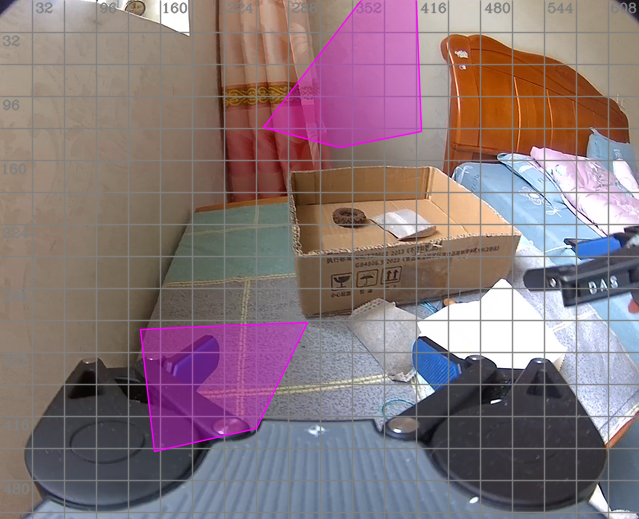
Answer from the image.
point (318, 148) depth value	90.7 centimetres
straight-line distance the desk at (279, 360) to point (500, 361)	18.8 centimetres
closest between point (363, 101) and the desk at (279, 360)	The desk at (279, 360)
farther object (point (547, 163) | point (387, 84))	Point (387, 84)
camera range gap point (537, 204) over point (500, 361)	60.5 centimetres
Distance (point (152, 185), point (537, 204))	108.5 centimetres
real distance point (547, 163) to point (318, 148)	88.9 centimetres
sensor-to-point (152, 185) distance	34.6 centimetres
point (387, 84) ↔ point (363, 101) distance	13.8 centimetres
